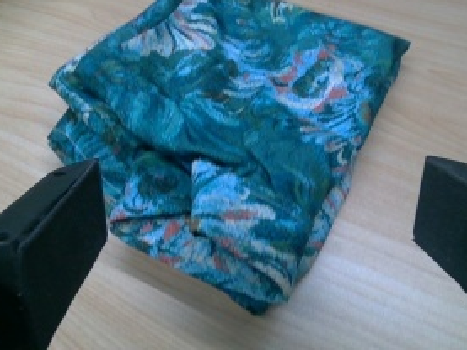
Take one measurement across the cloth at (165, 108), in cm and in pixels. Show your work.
Physical size ≈ 18.6 cm
Edge pixels: (63, 66), (348, 184)
Apparent size = √((348 - 63)² + (184 - 66)²) = 308 px
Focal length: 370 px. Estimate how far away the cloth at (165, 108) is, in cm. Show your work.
Distance = focal length · physical size / apparent size = 370 · 18.6 / 308 = 22.3 cm
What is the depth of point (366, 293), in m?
0.177
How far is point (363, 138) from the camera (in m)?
0.218
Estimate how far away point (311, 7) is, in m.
0.343
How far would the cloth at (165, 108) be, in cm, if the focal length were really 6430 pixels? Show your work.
Distance = focal length · physical size / apparent size = 6430 · 18.6 / 308 = 388.3 cm
